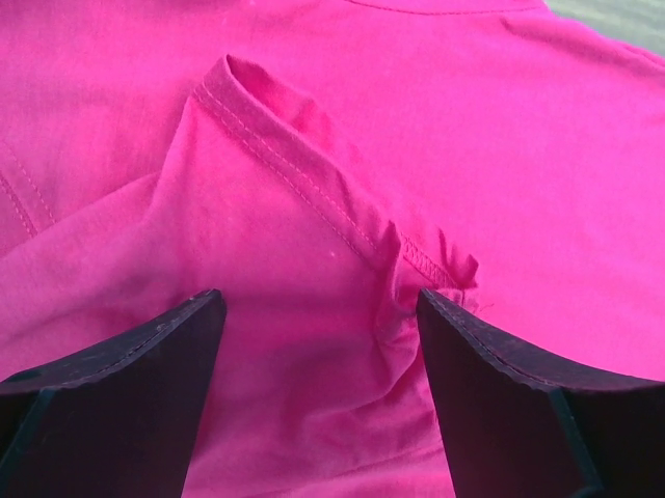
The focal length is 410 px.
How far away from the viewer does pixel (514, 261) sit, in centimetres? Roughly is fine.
18 centimetres

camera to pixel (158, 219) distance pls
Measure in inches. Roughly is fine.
5 inches

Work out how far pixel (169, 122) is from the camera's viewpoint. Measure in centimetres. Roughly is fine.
15 centimetres

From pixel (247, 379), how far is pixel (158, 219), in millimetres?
65 millimetres

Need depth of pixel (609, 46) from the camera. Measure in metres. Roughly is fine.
0.19 metres

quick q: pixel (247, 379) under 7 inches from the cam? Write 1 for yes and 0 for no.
1

